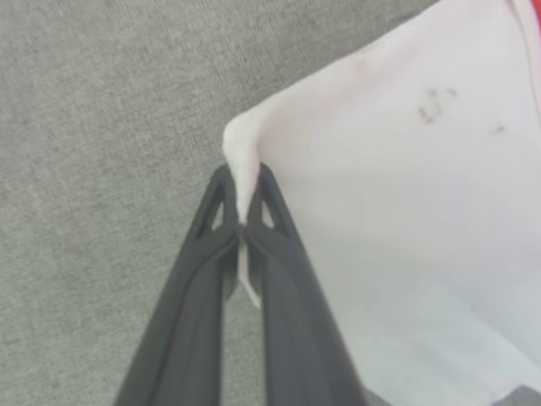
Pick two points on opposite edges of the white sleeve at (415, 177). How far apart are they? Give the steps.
Actual span ≈ 12.2 cm
Edges: (346, 56), (536, 389)
Span in pixels = √((536 - 346)² + (389 - 56)²) = 383 px
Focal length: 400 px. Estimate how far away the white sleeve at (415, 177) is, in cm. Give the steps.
Depth = focal length × actual span / span in pixels = 400 × 12.2 / 383 = 12.7 cm
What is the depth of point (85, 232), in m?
0.155
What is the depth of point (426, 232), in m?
0.127
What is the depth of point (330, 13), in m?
0.144
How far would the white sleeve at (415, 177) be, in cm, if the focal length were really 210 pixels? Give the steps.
Depth = focal length × actual span / span in pixels = 210 × 12.2 / 383 = 6.7 cm
